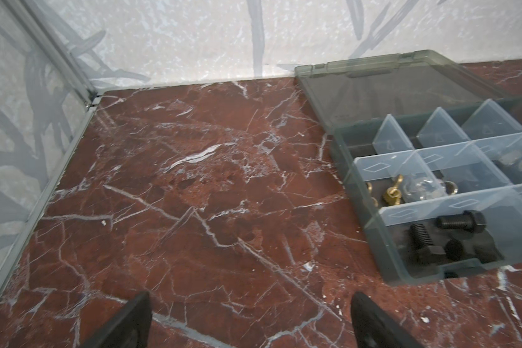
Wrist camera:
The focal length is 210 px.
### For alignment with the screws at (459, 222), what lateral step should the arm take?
right: 0.252 meters

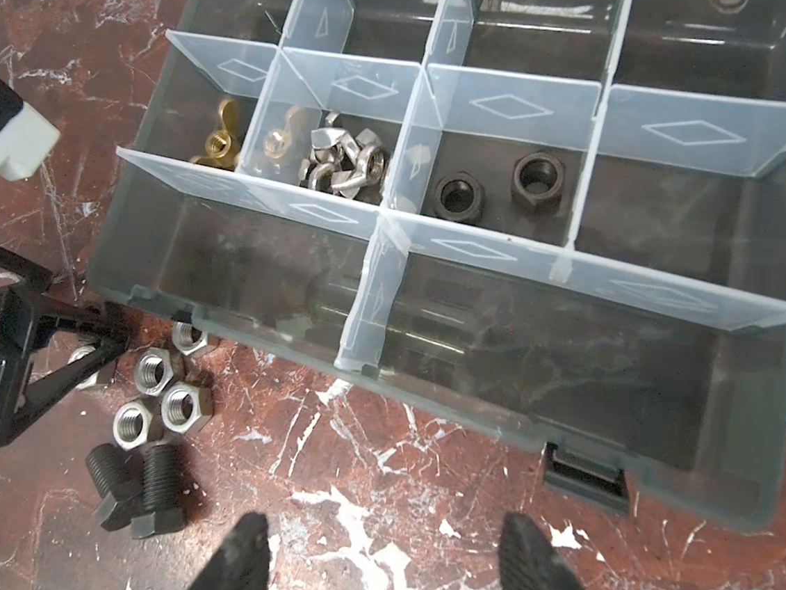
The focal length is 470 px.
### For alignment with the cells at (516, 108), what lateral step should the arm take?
right: 0.064 meters

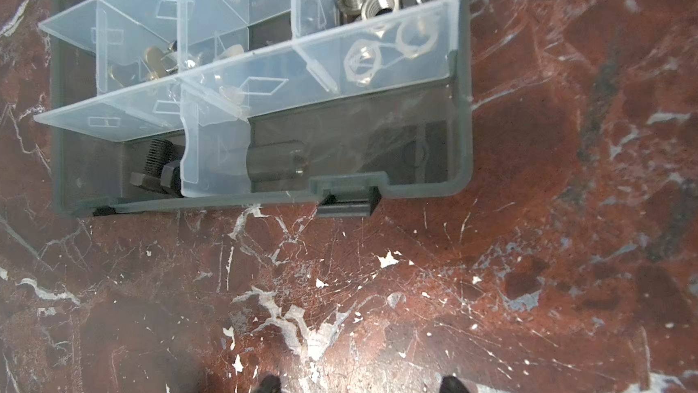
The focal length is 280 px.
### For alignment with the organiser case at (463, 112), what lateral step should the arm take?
right: 0.045 meters

